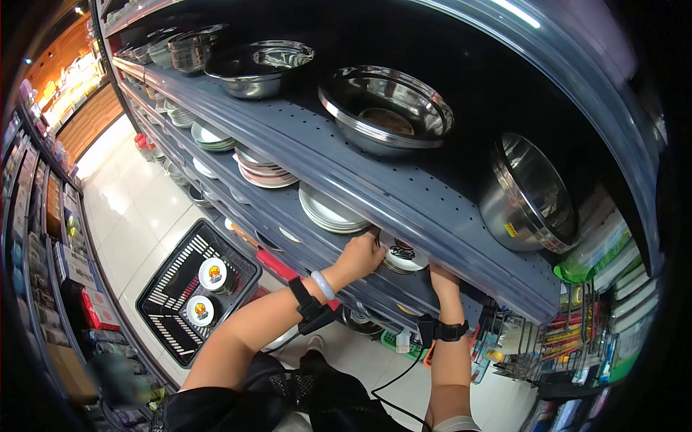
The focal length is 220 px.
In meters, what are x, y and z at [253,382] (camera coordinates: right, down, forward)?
(-0.181, 0.398, 0.339)

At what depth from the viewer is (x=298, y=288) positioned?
32.7 centimetres

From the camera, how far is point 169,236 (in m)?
1.359

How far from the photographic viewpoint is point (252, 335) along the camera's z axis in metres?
0.255

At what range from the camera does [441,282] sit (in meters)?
0.350

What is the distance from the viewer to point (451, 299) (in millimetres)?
331

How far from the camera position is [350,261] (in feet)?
1.179

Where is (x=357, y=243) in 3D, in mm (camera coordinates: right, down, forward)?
(39, 73, 383)

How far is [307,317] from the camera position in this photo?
32.1 cm

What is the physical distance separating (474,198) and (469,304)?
0.318 m

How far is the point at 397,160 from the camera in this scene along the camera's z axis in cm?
29.2

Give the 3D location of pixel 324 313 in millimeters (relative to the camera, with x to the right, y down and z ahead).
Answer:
(-19, 192, 347)

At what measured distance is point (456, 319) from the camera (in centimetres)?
31.9
